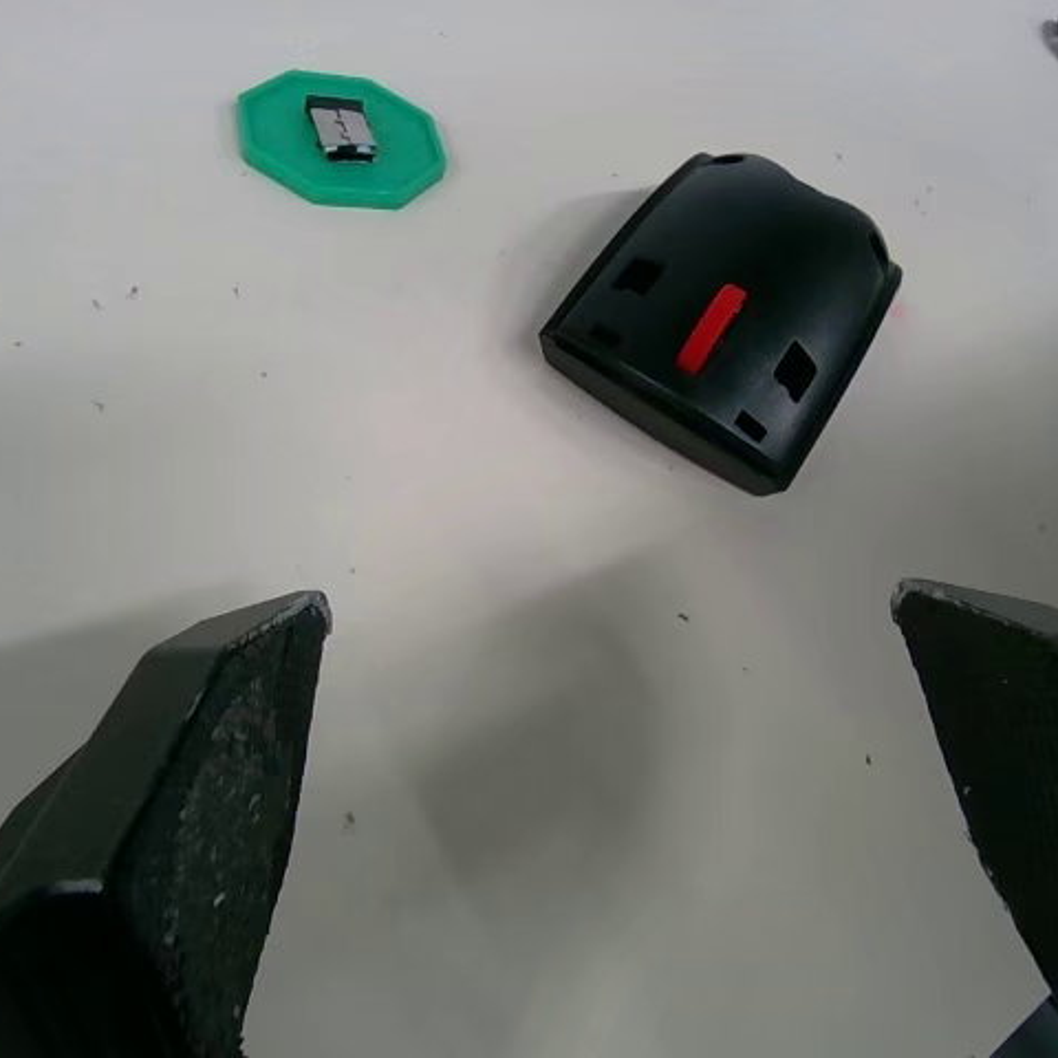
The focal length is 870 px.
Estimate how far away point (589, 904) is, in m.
0.121
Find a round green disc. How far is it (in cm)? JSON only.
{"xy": [274, 126], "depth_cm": 18.5}
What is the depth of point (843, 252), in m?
0.187
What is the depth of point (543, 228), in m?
0.200
